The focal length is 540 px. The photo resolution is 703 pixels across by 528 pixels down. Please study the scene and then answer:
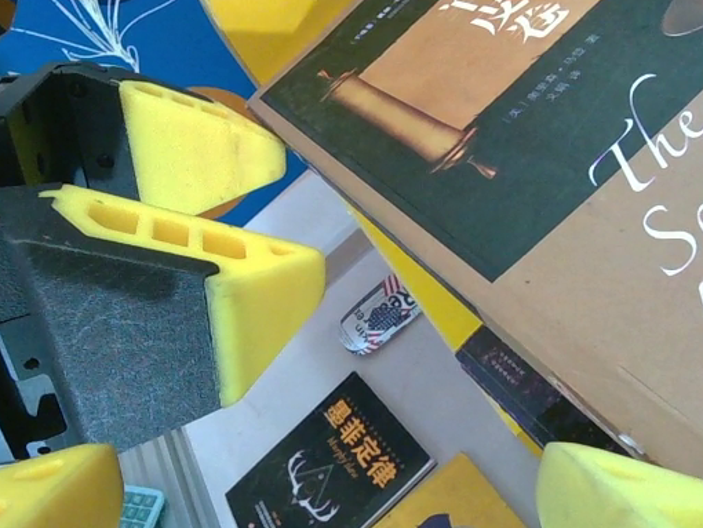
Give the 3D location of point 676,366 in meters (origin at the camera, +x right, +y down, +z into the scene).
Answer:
(0.055, 0.017, 0.093)

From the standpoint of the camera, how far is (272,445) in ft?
2.060

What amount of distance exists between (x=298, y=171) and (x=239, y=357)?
0.604m

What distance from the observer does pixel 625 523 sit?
0.228 ft

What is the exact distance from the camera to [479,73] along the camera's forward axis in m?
0.159

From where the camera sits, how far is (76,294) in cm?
9.9

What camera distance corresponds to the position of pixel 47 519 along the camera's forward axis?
0.223 feet

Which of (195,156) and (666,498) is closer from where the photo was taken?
(666,498)

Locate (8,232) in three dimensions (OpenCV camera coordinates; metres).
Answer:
(-0.062, -0.006, 0.095)

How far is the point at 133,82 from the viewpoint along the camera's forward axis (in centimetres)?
19.5

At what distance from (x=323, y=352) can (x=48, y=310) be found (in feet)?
1.928

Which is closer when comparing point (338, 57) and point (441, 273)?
point (441, 273)

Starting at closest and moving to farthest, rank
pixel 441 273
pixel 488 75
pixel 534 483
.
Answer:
1. pixel 441 273
2. pixel 488 75
3. pixel 534 483

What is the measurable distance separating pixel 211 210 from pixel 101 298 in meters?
0.131

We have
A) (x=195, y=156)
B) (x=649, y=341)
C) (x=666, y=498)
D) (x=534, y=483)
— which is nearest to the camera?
(x=666, y=498)

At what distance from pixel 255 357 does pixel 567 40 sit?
116 mm

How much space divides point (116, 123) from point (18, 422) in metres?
0.111

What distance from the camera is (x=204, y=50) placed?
571 mm

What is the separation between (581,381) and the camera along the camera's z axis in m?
0.100

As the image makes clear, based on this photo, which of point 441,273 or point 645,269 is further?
point 441,273

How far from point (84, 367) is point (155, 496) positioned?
2.093 ft

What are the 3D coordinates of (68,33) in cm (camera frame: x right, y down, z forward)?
(-26.9, -21.9, 50.2)

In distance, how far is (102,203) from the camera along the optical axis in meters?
0.113
